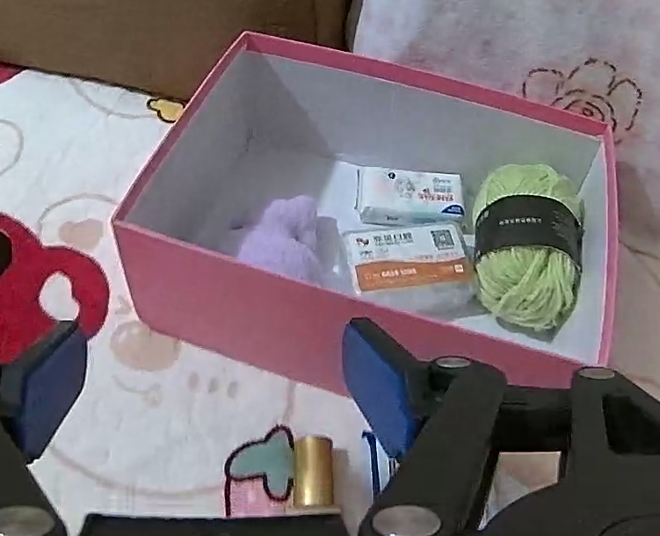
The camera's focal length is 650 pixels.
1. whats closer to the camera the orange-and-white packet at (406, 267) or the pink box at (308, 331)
the pink box
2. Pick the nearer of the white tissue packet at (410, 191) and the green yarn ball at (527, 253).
the green yarn ball
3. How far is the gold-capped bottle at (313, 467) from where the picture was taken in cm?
37.3 centimetres
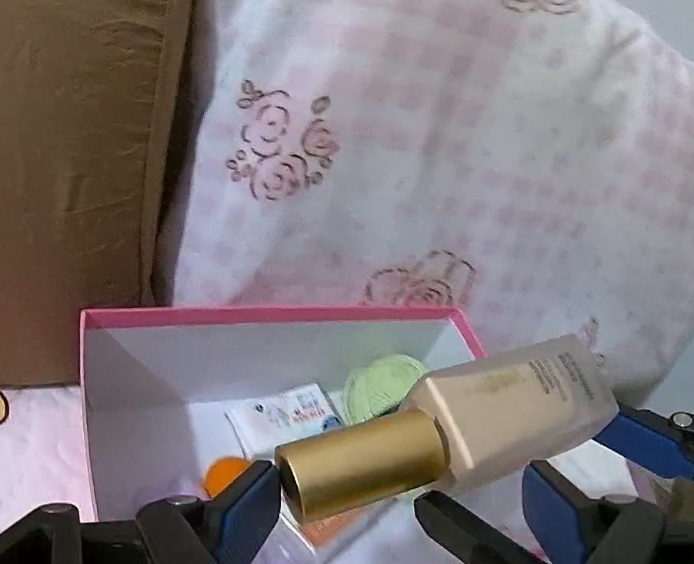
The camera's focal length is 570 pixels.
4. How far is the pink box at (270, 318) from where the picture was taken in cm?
38.6 centimetres
